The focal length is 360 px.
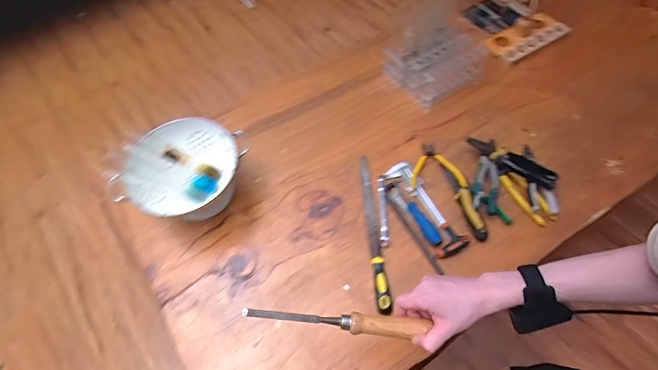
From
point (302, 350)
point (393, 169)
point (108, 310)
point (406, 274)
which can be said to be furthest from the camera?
point (108, 310)

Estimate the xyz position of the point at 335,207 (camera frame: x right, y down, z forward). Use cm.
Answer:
(1.4, 4.8, 78.6)

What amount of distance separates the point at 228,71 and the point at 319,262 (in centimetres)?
153.6

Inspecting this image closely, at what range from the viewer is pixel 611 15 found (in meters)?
0.97

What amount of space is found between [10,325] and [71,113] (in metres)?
1.06

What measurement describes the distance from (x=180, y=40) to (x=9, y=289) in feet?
4.87

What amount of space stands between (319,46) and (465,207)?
154.7 centimetres

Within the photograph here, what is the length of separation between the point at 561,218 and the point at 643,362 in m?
0.88

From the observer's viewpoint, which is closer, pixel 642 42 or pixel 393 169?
pixel 393 169

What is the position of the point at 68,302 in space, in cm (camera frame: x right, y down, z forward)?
(-102.9, 46.4, 142.9)

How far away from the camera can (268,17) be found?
213.9 cm

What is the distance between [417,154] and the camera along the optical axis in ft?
2.76

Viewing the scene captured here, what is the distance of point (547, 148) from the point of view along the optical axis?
0.81 m

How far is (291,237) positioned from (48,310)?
4.185 ft

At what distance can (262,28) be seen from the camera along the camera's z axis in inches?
82.47

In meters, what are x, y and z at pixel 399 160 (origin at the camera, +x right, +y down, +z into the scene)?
(0.167, -0.058, 0.853)

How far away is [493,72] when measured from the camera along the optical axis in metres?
0.91

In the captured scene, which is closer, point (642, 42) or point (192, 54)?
point (642, 42)

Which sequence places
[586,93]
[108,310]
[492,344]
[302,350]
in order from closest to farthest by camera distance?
[302,350] < [586,93] < [492,344] < [108,310]

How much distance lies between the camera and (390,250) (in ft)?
2.42

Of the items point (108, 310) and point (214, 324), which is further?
point (108, 310)

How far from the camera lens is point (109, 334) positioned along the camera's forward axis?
1.36 m

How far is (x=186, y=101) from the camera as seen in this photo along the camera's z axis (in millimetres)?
1889
